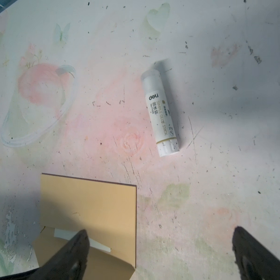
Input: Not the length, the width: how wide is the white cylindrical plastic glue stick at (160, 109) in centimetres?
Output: My estimate is 2.5 centimeters.
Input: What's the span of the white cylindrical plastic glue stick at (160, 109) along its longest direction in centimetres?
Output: 9.8 centimeters, roughly.
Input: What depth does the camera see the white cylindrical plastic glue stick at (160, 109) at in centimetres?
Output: The camera is 18.2 centimeters from the white cylindrical plastic glue stick at (160, 109).
